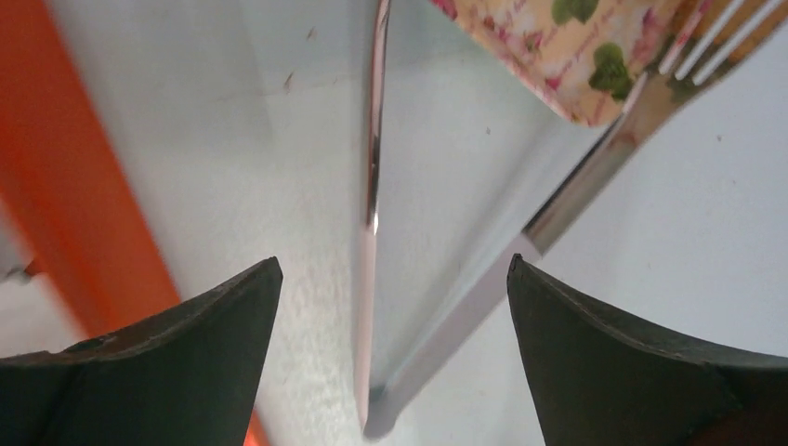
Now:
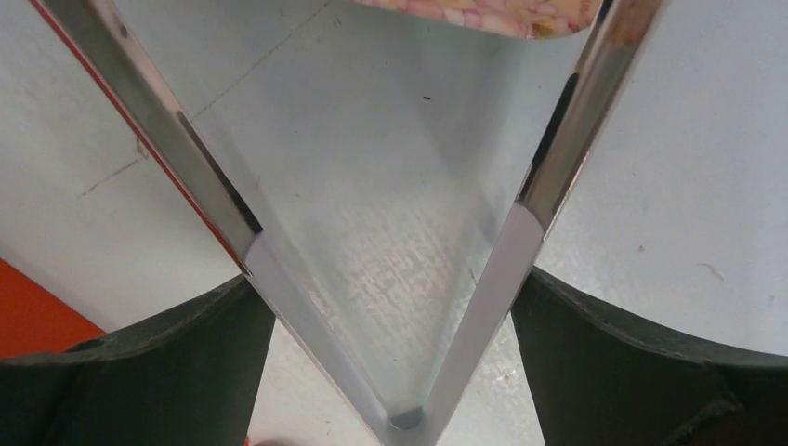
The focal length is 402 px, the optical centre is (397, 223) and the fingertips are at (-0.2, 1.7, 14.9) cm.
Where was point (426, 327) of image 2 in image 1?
[416, 314]
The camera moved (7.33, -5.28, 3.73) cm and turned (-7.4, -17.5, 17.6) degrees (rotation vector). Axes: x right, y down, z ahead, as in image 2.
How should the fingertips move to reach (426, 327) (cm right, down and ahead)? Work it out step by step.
Same point in image 1: (416, 314)
Lens distortion: small
Corrected for the turn = (416, 314) rotated by (7.4, 17.5, -17.6) degrees = (562, 236)
Disparity in x = 562 − 426 = 136 px
Pixels from centre = 562 − 397 = 165 px
Depth = (focal length × move right − pixels from centre × move ahead) ÷ disparity = (402 × 7.33 − 165 × 3.73) ÷ 136 = (2946.66 − 615.45) ÷ 136 = 2331.21 ÷ 136 = 17.1 cm
Right of the camera = (x − centre x) × depth ÷ focal length = (426 − 397) × 17.1 ÷ 402 = 1.2 cm
Down from the camera = (y − centre y) × depth ÷ focal length = (327 − 223) × 17.1 ÷ 402 = 4.4 cm
Offset = (right, down, depth) − fingertips = (1.2, 4.4, 17.1) − (-0.2, 1.7, 14.9) = (1.4, 2.7, 2.2) cm
Would the fingertips close on that exact spot? no
